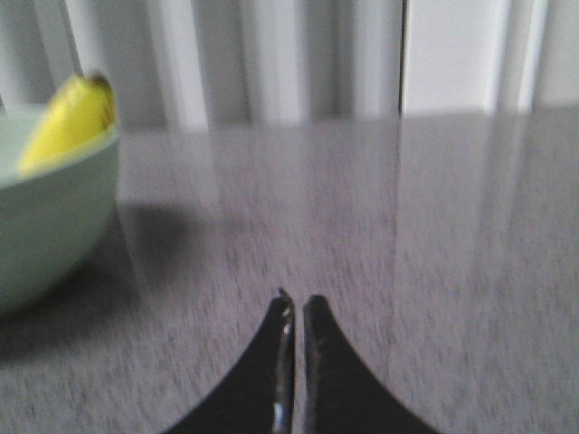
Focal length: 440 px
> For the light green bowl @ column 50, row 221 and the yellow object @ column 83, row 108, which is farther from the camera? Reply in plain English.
That would be the yellow object.
